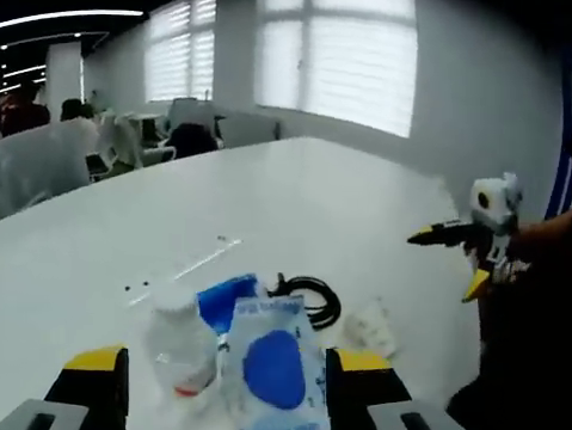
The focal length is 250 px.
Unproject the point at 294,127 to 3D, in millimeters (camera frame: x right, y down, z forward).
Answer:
(112, -939, 2619)

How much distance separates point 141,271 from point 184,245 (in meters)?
0.108

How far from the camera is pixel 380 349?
0.309 metres

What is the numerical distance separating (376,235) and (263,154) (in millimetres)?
692

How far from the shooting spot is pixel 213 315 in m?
0.331

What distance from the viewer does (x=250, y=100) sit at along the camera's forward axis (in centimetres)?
282.4

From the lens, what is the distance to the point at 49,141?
0.625 m

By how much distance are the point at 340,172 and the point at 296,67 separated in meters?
1.965

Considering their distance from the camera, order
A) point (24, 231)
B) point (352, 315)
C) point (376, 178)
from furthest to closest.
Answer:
point (376, 178) → point (24, 231) → point (352, 315)

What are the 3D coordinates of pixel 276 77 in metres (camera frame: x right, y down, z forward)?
(-0.049, -1.545, 2.552)

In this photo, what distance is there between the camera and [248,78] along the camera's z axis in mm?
2729

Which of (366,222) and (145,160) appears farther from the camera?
(145,160)

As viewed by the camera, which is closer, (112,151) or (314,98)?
(112,151)

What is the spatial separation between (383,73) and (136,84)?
432.9cm

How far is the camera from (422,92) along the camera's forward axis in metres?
1.787

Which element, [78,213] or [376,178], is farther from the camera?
[376,178]

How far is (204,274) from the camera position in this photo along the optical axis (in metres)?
0.418

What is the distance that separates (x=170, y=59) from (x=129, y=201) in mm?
3886

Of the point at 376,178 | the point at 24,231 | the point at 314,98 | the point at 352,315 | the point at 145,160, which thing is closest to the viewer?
the point at 352,315

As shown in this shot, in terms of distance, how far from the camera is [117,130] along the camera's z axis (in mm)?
1933

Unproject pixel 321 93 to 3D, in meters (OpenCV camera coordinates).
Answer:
(0.402, -1.218, 2.353)

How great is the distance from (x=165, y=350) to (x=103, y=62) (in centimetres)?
692.1

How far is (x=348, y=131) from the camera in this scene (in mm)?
2311
